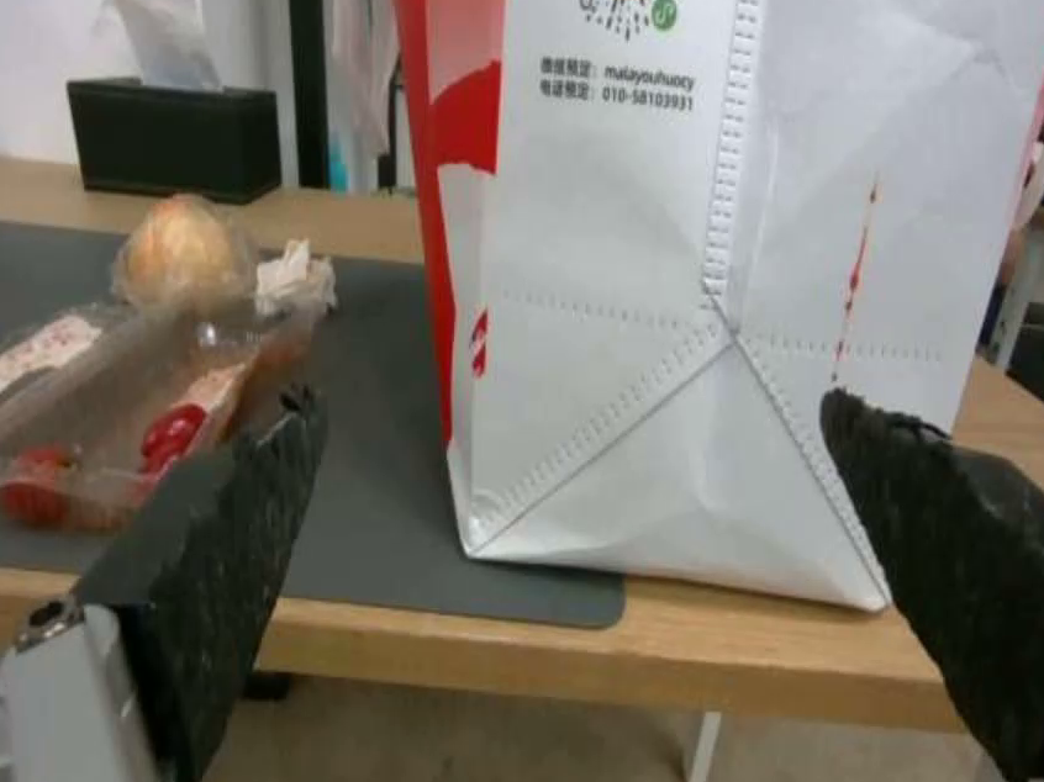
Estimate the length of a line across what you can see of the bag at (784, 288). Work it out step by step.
True size ≈ 23.2 cm
Edges: (430, 288), (990, 288)
Size in pixels = 990 - 430 = 560 px
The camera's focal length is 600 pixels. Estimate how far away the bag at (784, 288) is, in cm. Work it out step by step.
Depth = focal length · true size / size in pixels = 600 · 23.2 / 560 = 24.9 cm
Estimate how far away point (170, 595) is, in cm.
7.3
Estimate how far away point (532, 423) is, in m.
0.263
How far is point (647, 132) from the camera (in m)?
0.226
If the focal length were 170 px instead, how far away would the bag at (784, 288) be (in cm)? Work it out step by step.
Depth = focal length · true size / size in pixels = 170 · 23.2 / 560 = 7.0 cm
